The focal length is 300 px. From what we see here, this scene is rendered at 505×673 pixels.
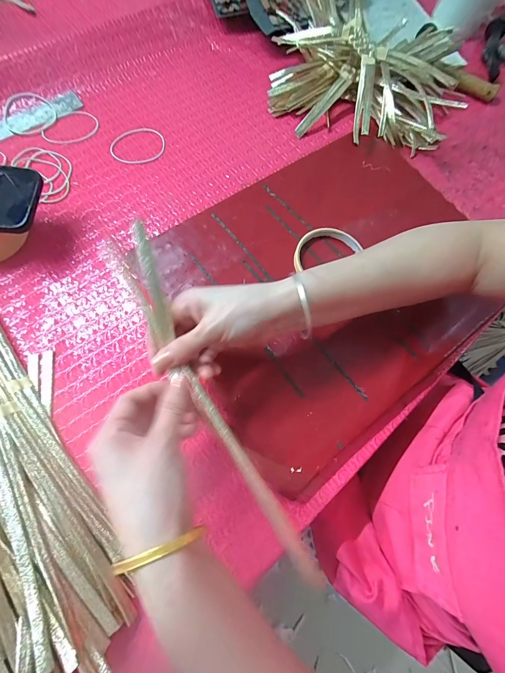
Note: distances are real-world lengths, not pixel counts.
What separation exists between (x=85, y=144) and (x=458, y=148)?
21.57 inches

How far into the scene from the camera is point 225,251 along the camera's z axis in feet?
1.13

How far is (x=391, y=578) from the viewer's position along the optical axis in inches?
13.77

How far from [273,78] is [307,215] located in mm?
271

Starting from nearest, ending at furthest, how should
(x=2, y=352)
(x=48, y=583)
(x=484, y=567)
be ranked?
1. (x=484, y=567)
2. (x=48, y=583)
3. (x=2, y=352)

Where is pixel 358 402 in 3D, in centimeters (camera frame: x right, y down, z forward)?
(10.9, 6.7, 30.6)

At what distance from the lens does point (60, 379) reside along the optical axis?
1.003 feet

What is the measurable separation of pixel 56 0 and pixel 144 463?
66.8 cm

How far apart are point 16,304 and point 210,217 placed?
0.775 feet

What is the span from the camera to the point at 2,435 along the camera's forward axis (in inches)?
10.35

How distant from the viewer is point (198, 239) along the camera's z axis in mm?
348

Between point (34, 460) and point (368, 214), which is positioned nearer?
point (34, 460)

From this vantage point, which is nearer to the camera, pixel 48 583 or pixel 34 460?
pixel 48 583

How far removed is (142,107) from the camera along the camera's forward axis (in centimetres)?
44.2

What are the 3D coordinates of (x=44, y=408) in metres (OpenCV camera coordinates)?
(-0.205, 0.071, 0.294)

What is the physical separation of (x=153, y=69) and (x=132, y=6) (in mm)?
85

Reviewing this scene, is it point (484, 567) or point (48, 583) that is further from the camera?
point (48, 583)

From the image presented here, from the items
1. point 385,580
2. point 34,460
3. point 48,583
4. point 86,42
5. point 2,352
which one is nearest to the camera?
point 48,583

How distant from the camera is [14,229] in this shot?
297 mm

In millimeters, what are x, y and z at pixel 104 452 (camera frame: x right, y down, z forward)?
(-90, 70, 180)

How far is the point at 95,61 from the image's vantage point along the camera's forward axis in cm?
43.8

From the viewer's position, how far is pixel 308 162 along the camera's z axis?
15.62 inches

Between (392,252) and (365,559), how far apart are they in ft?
1.16
